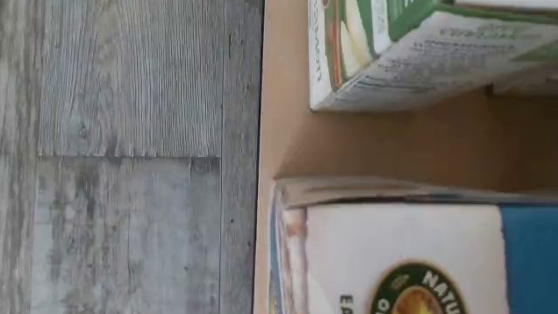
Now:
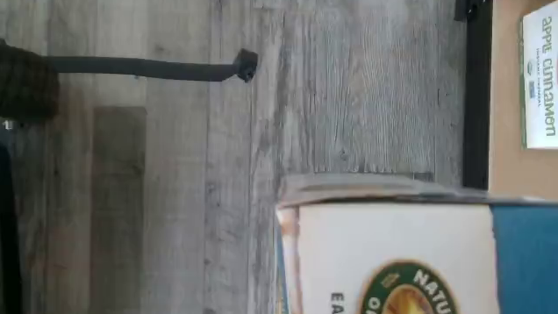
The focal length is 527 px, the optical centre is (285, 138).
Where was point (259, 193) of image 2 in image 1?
out of view
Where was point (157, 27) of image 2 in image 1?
out of view
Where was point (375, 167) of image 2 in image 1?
[133, 148]
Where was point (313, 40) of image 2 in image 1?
out of view
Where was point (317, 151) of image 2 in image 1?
[43, 124]
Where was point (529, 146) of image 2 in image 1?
[311, 104]
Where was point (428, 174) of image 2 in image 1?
[212, 159]
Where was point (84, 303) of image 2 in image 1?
out of view
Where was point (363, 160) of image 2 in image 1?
[114, 138]
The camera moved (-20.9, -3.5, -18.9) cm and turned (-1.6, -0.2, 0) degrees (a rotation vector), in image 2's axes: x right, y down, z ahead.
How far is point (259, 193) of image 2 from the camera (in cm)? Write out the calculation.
Match in image 1: out of view, so can't triangulate
Estimated depth: about 57.2 cm
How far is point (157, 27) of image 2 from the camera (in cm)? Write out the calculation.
Match in image 1: out of view, so can't triangulate
Estimated depth: about 57.8 cm
